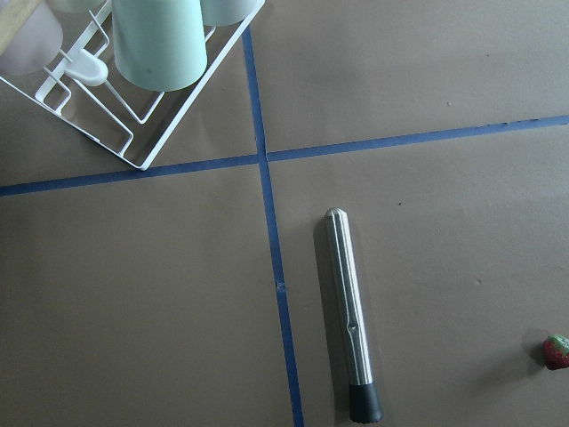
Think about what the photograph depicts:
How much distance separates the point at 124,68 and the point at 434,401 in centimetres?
42.2

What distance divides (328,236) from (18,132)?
1.095 ft

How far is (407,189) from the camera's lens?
43.4 cm

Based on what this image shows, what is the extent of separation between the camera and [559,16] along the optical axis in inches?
17.95

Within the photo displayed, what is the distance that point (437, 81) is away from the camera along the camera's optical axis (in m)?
0.444

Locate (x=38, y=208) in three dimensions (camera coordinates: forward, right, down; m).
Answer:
(0.416, -0.248, -0.007)

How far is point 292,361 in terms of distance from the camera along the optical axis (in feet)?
1.361

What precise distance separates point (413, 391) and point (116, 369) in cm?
29.7

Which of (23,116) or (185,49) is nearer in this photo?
(185,49)

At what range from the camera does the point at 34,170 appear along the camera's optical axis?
419mm

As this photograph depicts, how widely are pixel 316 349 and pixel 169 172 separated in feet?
0.769

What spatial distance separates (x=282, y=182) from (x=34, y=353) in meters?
0.298

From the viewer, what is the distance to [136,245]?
41.8cm

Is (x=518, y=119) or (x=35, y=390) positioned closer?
(x=35, y=390)

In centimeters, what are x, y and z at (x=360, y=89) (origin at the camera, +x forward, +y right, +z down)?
(44.0, 8.0, -13.5)

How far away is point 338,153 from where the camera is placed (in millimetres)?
434

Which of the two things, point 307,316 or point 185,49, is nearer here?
point 185,49

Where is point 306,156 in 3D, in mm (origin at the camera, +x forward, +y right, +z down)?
(433, 22, -63)

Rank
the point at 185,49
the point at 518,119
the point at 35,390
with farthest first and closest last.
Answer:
the point at 518,119, the point at 35,390, the point at 185,49

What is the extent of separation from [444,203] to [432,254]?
5.6 centimetres

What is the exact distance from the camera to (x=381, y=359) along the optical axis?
41.9cm

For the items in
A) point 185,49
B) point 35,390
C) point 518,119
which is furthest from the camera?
point 518,119

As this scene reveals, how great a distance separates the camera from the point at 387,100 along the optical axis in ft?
1.445
